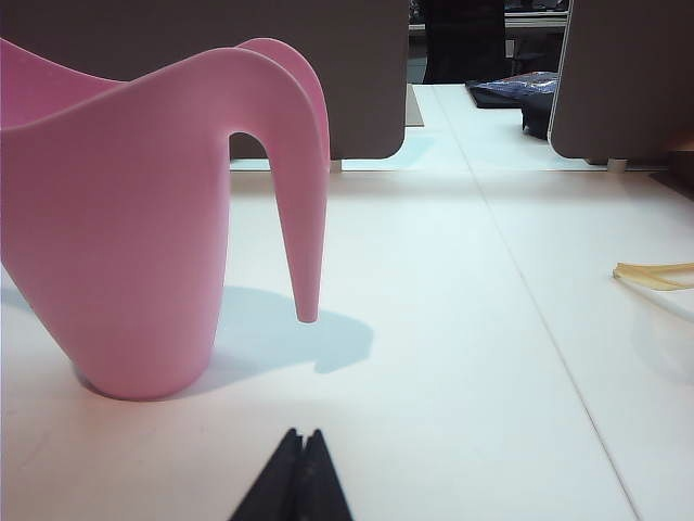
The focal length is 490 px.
The distance from the camera to pixel x=620, y=269 is 448 millimeters.
Of pixel x=344, y=243 and pixel x=635, y=48, nearest the camera position is pixel x=344, y=243.
From the lens, pixel x=449, y=183 is about 676 millimeters away.
Seen from the camera, pixel x=502, y=68 lies at a depth of 2583 millimeters.
